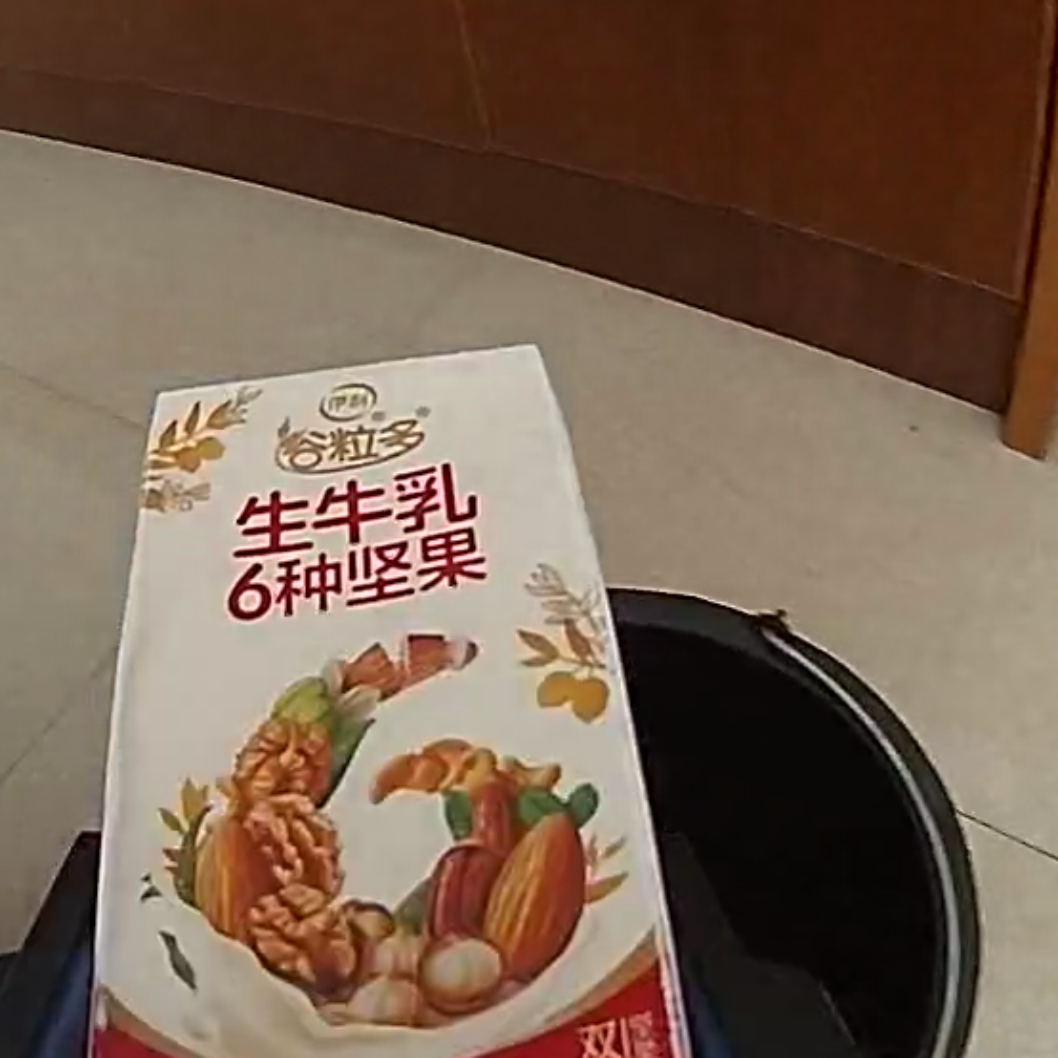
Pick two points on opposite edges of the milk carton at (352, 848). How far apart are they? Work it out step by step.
Real span ≈ 4.9 cm
Edge pixels: (99, 879), (649, 813)
Apparent span = √((649 - 99)² + (879 - 813)²) = 554 px
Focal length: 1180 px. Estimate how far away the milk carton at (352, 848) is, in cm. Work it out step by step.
Depth = focal length × real span / apparent span = 1180 × 4.9 / 554 = 10.4 cm
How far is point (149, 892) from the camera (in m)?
0.10
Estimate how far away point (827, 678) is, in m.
0.34
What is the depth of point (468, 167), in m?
0.84
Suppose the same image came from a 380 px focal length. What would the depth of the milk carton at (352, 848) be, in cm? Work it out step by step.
Depth = focal length × real span / apparent span = 380 × 4.9 / 554 = 3.4 cm
